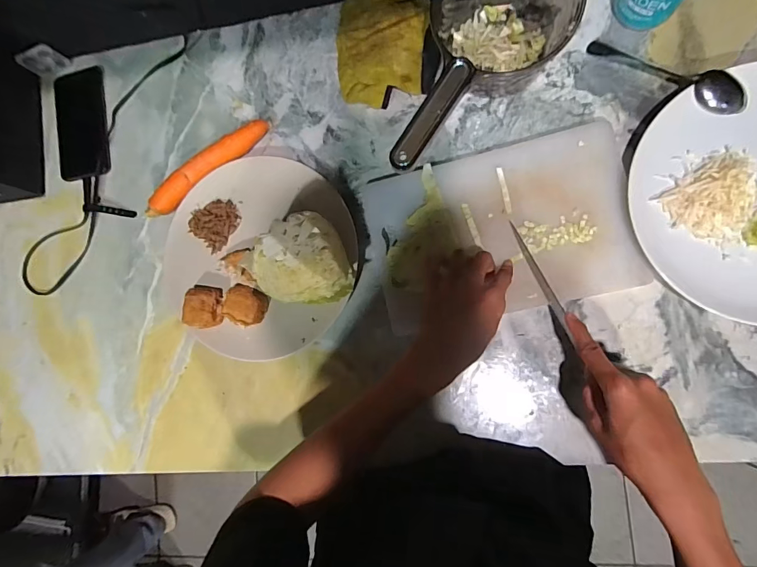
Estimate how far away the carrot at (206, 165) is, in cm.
52.8
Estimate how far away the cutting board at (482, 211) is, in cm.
47.3
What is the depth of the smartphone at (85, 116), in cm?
56.9
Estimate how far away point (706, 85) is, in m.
0.430
